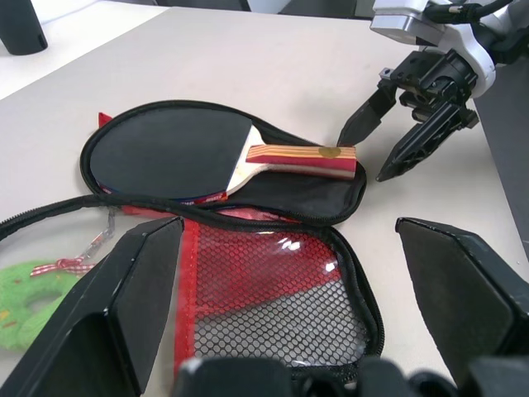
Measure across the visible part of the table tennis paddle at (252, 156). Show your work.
True span ≈ 24.7 cm
Edge pixels: (92, 152), (355, 160)
Span in pixels = √((355 − 92)² + (160 − 152)²) = 263 px
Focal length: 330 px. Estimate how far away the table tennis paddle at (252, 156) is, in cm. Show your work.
Distance = focal length × true span / span in pixels = 330 × 24.7 / 263 = 31.0 cm
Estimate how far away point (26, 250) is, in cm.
24.4
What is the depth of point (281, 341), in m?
0.183
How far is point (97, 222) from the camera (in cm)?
26.4
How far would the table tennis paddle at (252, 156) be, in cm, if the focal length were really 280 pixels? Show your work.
Distance = focal length × true span / span in pixels = 280 × 24.7 / 263 = 26.3 cm
